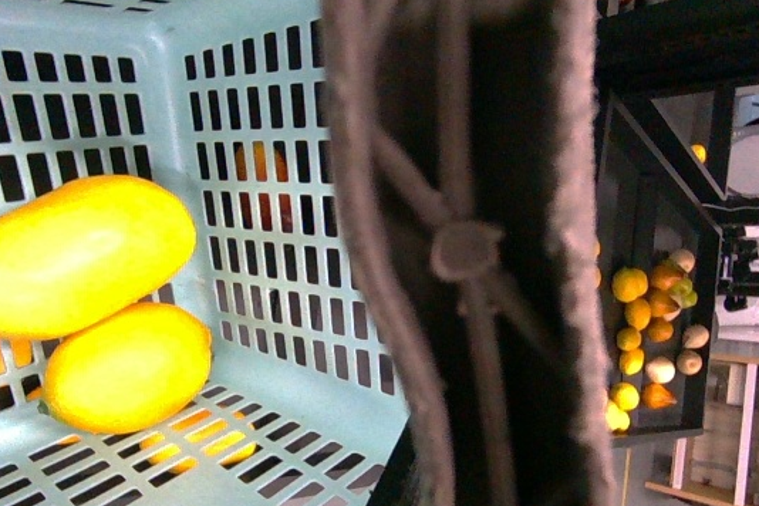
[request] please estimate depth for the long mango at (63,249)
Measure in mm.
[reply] I'd say 238 mm.
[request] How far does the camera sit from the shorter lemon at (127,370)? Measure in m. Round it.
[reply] Roughly 0.28 m.
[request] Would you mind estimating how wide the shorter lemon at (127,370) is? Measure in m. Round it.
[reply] Around 0.06 m across.
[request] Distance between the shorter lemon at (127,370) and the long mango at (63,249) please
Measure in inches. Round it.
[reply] Approximately 3 in.
